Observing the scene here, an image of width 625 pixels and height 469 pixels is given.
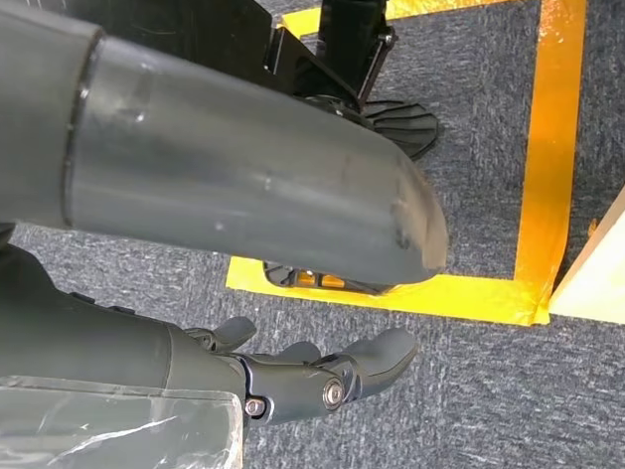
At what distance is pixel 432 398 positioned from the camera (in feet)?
1.96

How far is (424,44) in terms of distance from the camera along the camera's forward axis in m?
0.75

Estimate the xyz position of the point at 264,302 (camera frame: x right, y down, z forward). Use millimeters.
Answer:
(-84, 119, 746)

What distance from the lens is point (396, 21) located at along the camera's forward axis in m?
0.79

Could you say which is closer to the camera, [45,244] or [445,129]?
[445,129]

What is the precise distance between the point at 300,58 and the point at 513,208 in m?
0.47

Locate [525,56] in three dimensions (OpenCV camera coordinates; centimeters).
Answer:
(33.0, -27.8, 67.3)

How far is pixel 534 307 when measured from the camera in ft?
1.89

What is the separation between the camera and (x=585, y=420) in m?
0.52

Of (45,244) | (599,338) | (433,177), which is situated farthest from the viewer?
(45,244)

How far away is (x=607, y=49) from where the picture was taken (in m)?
0.63

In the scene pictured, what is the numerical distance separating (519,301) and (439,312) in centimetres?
10.6

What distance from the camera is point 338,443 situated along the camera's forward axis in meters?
0.63

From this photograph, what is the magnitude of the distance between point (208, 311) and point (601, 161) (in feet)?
2.19

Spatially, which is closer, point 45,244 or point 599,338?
point 599,338

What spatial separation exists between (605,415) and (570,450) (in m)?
0.06

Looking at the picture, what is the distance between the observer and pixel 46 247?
103.5 centimetres

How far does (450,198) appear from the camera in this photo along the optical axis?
0.66m

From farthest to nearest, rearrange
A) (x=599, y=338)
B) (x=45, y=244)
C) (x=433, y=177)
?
(x=45, y=244), (x=433, y=177), (x=599, y=338)

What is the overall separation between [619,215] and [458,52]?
59.1 cm

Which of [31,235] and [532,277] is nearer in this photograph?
[532,277]

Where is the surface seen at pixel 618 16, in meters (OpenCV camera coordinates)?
(0.445, -0.317, 0.633)

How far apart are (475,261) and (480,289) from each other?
0.04 m
